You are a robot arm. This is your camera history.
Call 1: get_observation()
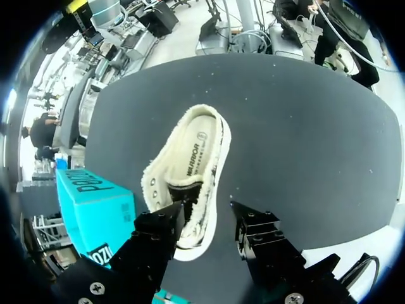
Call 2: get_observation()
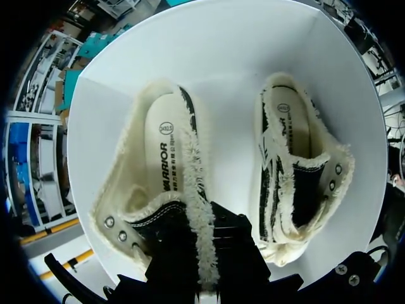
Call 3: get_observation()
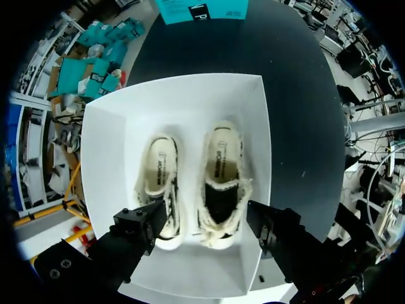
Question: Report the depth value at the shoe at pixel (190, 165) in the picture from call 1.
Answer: I'd say 202 millimeters.

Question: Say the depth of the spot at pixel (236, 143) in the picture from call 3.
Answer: That's 237 millimeters.

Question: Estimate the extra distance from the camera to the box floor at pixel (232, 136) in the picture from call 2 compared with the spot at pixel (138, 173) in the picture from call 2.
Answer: The box floor at pixel (232, 136) in the picture from call 2 is 78 millimeters farther back.

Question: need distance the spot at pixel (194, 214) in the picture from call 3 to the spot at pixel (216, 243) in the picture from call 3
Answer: It comes to 89 millimeters.

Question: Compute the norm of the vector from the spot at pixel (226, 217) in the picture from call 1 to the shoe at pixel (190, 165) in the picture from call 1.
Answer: roughly 107 millimeters

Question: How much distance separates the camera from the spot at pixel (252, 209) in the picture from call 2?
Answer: Estimated at 169 millimeters.

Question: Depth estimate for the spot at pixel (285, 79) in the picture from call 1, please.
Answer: Close to 183 millimeters.

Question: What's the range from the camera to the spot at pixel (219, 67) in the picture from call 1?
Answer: Roughly 227 millimeters from the viewpoint.

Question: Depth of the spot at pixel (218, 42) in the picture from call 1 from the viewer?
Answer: 696 millimeters.

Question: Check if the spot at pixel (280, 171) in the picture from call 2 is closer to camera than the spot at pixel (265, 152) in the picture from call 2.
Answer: Yes

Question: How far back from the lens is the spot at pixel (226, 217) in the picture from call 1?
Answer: I'd say 208 millimeters.

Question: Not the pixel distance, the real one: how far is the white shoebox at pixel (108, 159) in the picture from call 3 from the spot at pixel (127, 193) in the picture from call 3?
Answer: I get 107 millimeters.

